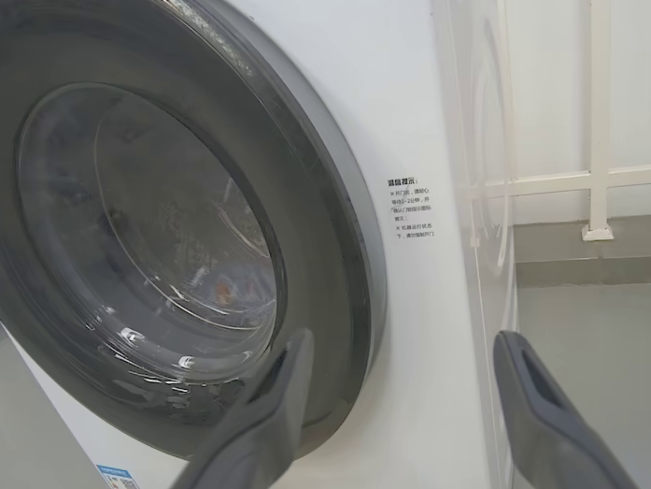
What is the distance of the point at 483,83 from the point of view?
426 mm

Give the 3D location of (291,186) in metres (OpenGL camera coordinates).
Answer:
(-0.020, 0.038, -0.310)

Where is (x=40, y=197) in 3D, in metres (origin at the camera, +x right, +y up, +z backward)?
(-0.278, 0.045, -0.490)

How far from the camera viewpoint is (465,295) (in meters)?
0.33

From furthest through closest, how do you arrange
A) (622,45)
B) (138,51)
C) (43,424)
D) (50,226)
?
(43,424) > (622,45) > (50,226) > (138,51)

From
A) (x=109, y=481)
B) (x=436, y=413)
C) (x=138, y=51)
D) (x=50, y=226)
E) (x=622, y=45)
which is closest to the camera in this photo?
(x=138, y=51)

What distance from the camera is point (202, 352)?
51.7cm

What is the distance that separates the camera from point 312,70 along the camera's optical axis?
1.026 ft

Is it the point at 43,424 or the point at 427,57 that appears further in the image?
the point at 43,424

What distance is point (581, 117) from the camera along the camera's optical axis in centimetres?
95.3

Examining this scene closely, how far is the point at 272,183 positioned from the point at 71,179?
280 mm

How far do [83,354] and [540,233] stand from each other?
3.223 feet

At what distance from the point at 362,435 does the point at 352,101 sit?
1.002 feet

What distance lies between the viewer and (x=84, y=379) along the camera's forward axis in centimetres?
52.5

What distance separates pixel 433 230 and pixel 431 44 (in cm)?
12.1

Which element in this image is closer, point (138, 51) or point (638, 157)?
point (138, 51)

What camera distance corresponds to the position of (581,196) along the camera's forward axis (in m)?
1.03

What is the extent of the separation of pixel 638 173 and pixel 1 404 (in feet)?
5.15

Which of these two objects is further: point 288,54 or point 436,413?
point 436,413

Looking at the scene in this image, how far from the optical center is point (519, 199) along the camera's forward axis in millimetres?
1090

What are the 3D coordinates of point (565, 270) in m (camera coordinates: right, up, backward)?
(0.551, -0.060, -0.980)

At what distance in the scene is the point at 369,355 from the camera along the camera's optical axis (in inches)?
13.24

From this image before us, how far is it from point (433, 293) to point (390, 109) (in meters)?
0.14
